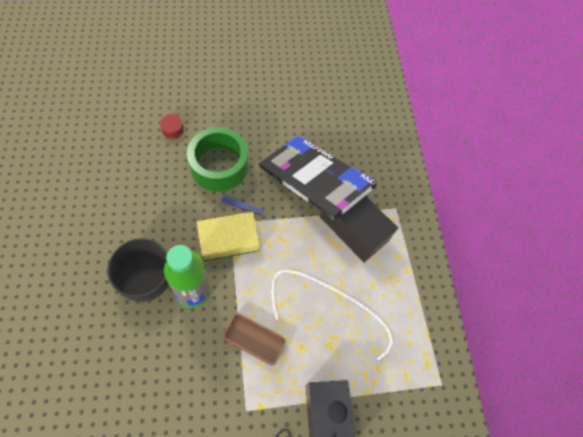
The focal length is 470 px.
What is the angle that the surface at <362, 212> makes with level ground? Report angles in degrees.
0
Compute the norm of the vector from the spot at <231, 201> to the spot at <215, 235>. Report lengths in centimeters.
7.7
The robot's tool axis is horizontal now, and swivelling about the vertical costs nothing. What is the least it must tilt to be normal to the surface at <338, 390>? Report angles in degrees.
90
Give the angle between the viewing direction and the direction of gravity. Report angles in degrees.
24
